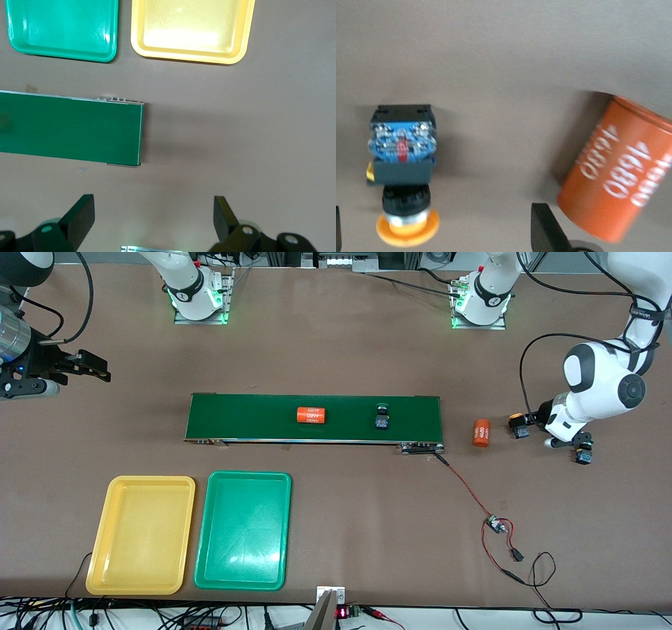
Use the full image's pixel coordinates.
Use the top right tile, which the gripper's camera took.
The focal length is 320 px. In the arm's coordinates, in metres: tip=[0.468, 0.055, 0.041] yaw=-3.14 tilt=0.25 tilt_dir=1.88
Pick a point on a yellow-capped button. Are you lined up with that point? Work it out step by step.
Yellow-capped button: pixel (404, 169)
Spot straight below the gripper: (435, 159)
Gap right in the image ~ -0.018 m
Gap up in the image ~ 0.010 m, ignoring height (the point only appears below the landing spot because of the viewpoint)
Image right, in the arm's axes = (cos(yaw), sin(yaw)) = (cos(-3.14), sin(-3.14)) = (-1.000, -0.002)
Image up, in the arm's axes = (-sin(yaw), cos(yaw)) = (0.002, -1.000)
Move = gap right * image right + gap up * image up = -0.018 * (-1.000, -0.002) + 0.010 * (0.002, -1.000) = (0.018, -0.010) m
Goal = tip + move = (0.468, 0.055) + (0.018, -0.010) = (0.486, 0.045) m
Distance to move = sqrt(0.018**2 + (-0.010)**2) = 0.021 m
Lined up (within 0.02 m)? 0.021 >= 0.02, so no
